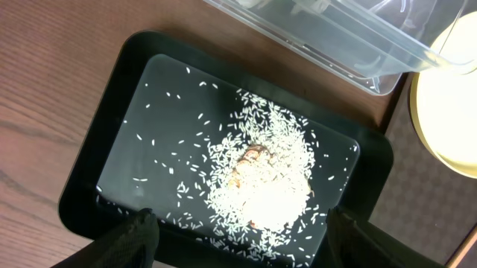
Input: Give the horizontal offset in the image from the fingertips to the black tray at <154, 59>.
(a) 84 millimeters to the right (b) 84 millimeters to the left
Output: b
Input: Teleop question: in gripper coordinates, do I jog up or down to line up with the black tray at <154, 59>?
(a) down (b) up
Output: b
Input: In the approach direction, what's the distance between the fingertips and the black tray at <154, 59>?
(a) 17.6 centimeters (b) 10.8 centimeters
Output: a
